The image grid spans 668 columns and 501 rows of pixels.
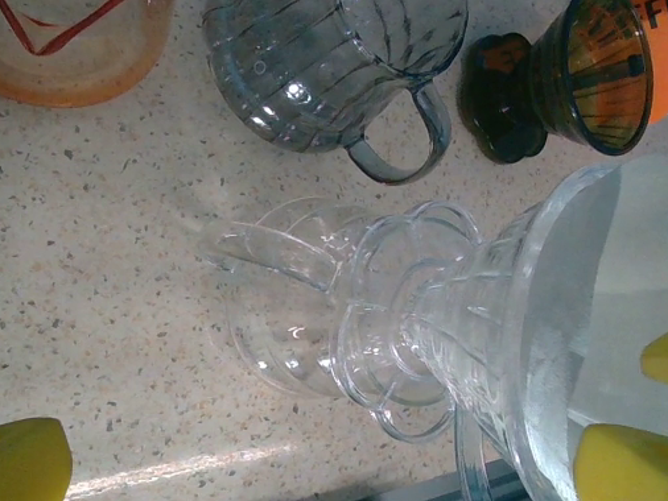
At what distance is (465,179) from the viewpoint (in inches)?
14.60

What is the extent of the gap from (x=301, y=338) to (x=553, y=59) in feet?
0.717

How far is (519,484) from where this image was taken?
397 mm

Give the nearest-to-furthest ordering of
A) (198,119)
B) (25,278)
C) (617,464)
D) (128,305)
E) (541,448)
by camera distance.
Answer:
(617,464)
(541,448)
(25,278)
(128,305)
(198,119)

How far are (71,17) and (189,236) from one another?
11.0cm

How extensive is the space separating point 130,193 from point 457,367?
0.166 metres

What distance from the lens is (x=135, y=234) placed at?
23.8 cm

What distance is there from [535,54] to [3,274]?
1.051 feet

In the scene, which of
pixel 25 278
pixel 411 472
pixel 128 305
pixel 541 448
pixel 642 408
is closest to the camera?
pixel 541 448

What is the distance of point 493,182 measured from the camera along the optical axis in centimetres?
38.8

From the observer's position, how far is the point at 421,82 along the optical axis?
222mm

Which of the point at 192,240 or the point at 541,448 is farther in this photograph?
the point at 192,240

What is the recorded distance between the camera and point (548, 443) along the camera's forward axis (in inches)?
5.06

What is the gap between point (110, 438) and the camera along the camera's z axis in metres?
0.230

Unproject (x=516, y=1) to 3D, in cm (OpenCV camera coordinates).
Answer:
(14.2, -19.3, 40.6)

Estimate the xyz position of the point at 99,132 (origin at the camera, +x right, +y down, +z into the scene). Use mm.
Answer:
(-106, -54, 229)

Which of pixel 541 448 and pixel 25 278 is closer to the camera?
pixel 541 448

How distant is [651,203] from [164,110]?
0.675 feet

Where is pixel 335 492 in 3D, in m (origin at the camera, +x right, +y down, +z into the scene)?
(0.001, 0.145, 0.304)

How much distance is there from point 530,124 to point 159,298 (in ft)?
0.904

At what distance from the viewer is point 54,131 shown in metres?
0.218

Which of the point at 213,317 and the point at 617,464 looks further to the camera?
the point at 213,317

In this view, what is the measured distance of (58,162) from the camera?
219 mm
